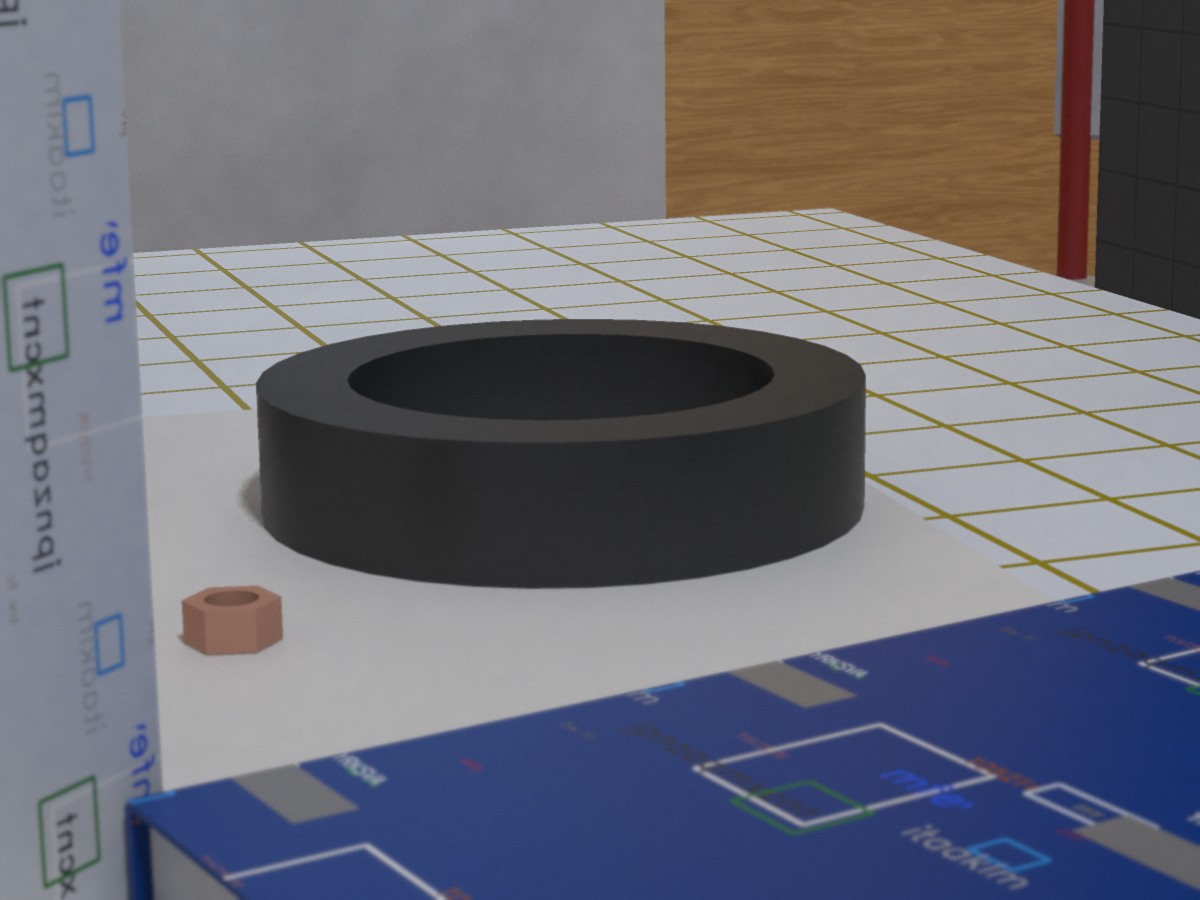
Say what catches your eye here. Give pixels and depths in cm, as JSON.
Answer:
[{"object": "nut", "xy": [232, 620], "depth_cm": 37.6}]

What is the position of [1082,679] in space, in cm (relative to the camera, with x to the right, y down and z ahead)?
(6.0, 2.8, 31.7)

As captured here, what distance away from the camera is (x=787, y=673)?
1.052 ft

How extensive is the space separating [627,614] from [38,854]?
13.9cm

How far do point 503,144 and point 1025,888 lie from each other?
76.1cm

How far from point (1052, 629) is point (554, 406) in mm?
176

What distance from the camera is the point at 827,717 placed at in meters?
0.304

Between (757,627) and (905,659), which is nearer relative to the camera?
(905,659)

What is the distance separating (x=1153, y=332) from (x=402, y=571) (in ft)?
0.895

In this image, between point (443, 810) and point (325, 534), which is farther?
point (325, 534)

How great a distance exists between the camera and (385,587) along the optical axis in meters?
0.411

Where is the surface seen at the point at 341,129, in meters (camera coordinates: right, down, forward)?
(-0.098, -0.122, 0.971)

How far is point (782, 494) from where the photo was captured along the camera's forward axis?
420 mm

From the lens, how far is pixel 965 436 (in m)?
0.518

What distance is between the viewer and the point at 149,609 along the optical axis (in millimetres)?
284

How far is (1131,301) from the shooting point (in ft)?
2.187

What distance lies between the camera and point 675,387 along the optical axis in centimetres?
48.8

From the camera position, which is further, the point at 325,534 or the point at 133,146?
the point at 133,146
